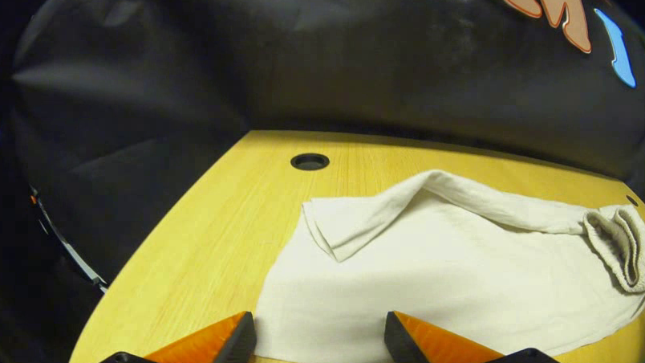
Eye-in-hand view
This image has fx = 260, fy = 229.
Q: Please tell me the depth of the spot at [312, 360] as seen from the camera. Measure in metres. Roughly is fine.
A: Depth: 0.11 metres.
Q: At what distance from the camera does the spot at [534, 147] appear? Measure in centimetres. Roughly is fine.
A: Close to 39 centimetres.
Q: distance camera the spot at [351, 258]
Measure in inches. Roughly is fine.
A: 7 inches.
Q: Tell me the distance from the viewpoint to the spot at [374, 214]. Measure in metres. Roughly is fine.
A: Somewhere near 0.20 metres.
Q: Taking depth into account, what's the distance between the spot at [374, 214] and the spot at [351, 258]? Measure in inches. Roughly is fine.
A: Approximately 2 inches.
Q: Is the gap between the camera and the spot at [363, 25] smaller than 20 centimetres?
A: No.
